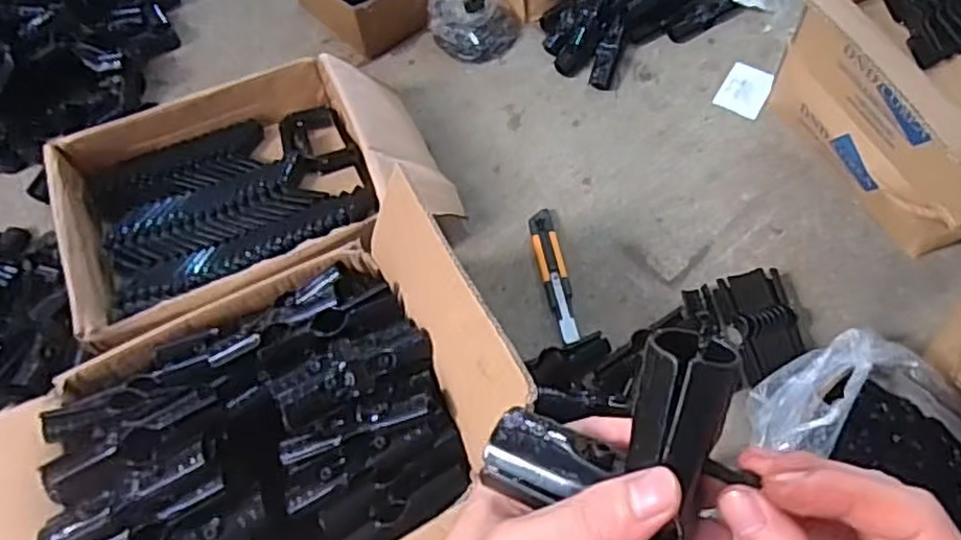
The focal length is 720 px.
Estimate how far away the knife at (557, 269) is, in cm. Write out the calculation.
Opposite edges: (537, 211), (569, 345)
Actual size across the view ≈ 17.1 cm
Size in pixels = √((569 - 537)² + (345 - 211)²) = 138 px
Depth = focal length · actual size / size in pixels = 720 · 17.1 / 138 = 89.2 cm
